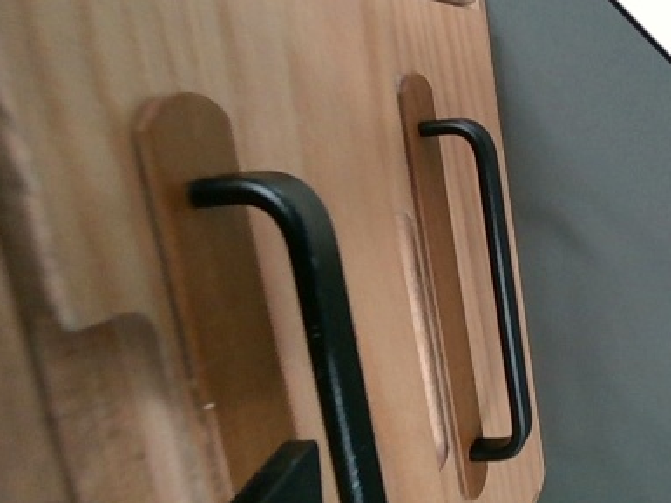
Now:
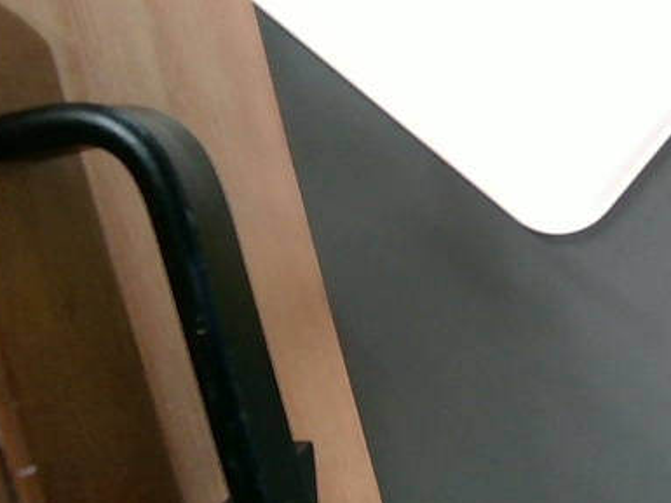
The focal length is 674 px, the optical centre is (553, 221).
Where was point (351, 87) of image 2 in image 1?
[654, 47]
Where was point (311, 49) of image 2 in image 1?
[623, 8]
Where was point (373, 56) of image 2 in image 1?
out of view
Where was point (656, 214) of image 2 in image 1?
out of view
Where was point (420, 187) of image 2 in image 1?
out of view
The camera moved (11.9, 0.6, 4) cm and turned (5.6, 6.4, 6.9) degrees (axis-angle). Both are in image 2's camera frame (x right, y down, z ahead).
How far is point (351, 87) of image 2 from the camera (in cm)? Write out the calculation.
In image 1: (654, 47)
Lens distortion: small
With the camera's turn undone = (654, 47) rotated by (-5.6, -6.4, -6.9) degrees = (560, 111)
Shift in x = 560 − 351 = 209 px
Pixels from centre = 560 − 553 = 7 px
Depth = (focal length × move right − pixels from centre × move ahead) ÷ shift = (674 × 11.9 − 7 × 4) ÷ 209 = (8020.6 − 28) ÷ 209 = 7992.6 ÷ 209 = 38.2 cm
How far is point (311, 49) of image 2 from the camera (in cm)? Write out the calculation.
In image 1: (623, 8)
Lens distortion: small
With the camera's turn undone = (623, 8) rotated by (-5.6, -6.4, -6.9) degrees = (525, 77)
Shift in x = 525 − 311 = 214 px
Pixels from centre = 525 − 553 = -28 px
Depth = (focal length × move right − pixels from centre × move ahead) ÷ shift = (674 × 11.9 − (-28) × 4) ÷ 214 = (8020.6 − (-112)) ÷ 214 = 8132.6 ÷ 214 = 38.0 cm
